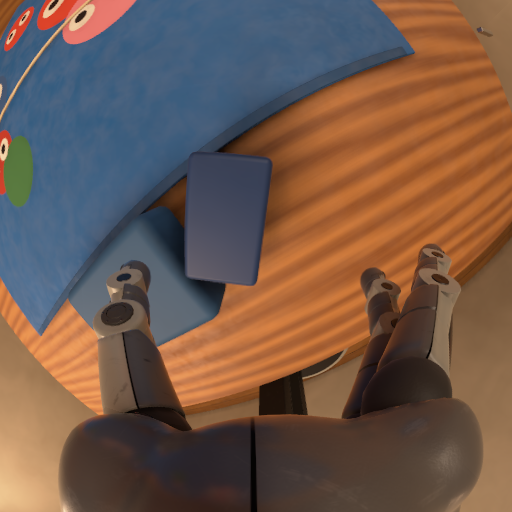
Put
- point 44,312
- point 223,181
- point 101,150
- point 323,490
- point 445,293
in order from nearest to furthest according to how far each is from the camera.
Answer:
point 323,490 < point 445,293 < point 223,181 < point 101,150 < point 44,312

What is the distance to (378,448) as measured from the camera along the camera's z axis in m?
0.021

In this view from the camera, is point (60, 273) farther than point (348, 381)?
No

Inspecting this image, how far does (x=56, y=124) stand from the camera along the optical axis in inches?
10.26

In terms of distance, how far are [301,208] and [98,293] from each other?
349 millimetres

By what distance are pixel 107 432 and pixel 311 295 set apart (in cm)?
39.0

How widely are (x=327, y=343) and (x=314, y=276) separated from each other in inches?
6.80

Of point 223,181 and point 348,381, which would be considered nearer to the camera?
point 223,181

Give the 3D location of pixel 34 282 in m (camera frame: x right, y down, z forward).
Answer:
(-0.624, 0.075, 0.404)

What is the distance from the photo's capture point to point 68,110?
253 millimetres

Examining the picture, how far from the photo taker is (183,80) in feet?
0.826

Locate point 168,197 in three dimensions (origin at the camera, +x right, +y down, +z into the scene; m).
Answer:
(-0.141, -0.094, 0.332)

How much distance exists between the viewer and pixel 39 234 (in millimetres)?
350

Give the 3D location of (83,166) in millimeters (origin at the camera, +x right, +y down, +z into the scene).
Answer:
(-314, -163, 299)

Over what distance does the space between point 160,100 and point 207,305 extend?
1.043ft

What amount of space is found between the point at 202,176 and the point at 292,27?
0.959ft

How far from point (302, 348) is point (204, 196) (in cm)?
37.5

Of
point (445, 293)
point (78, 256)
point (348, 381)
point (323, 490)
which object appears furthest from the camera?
point (348, 381)

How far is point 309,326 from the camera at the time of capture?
16.58 inches

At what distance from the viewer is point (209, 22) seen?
20.8 centimetres

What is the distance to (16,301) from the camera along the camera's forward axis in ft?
1.461

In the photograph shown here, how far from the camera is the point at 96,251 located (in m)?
0.357
